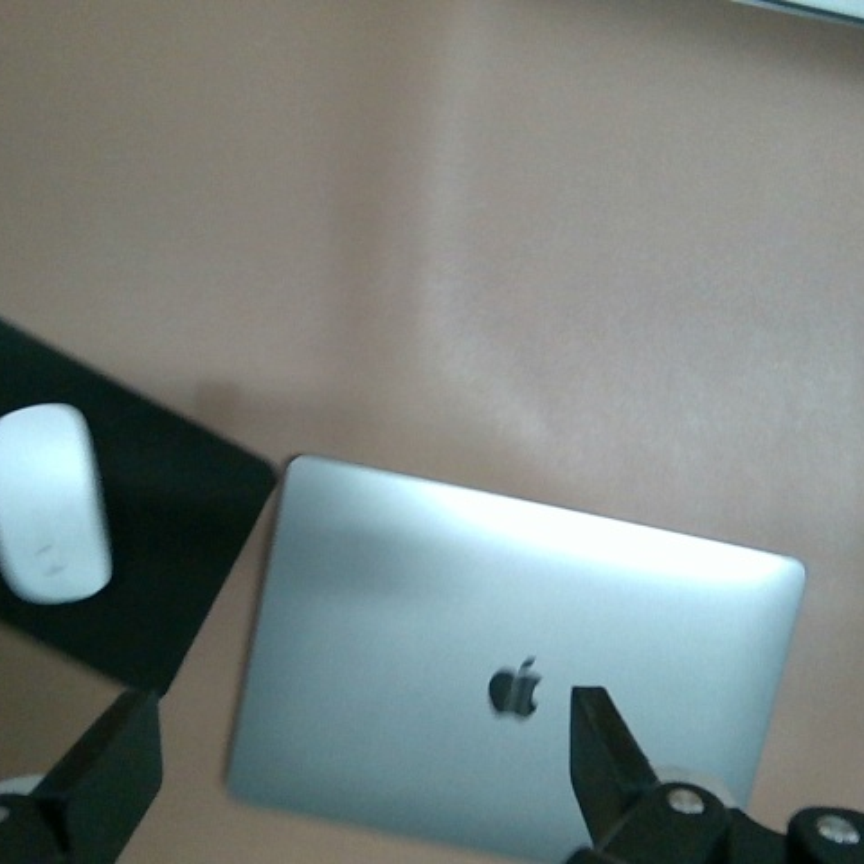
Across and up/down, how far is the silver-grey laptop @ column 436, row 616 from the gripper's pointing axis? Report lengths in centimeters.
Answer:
To line the gripper up with the silver-grey laptop @ column 436, row 616 in its own frame, it should move 2.4 cm right and 6.0 cm down.
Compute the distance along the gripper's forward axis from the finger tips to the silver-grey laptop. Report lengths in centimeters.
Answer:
Along where the gripper points, the separation between its tips and the silver-grey laptop is 23.3 cm.
